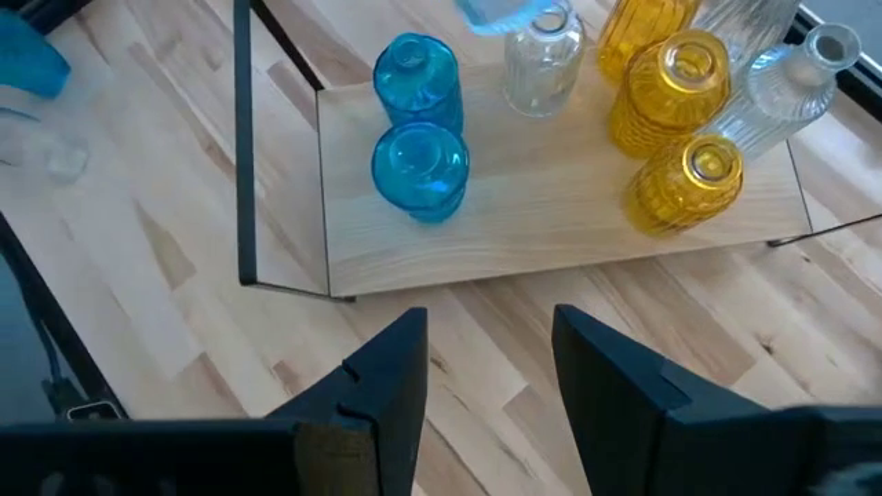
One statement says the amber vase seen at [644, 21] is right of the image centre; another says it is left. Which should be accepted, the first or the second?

The first

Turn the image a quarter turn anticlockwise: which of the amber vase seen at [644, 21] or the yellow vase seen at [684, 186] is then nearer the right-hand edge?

The yellow vase

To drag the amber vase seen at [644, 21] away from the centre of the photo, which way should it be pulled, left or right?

Right

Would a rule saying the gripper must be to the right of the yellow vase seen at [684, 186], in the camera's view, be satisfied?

No

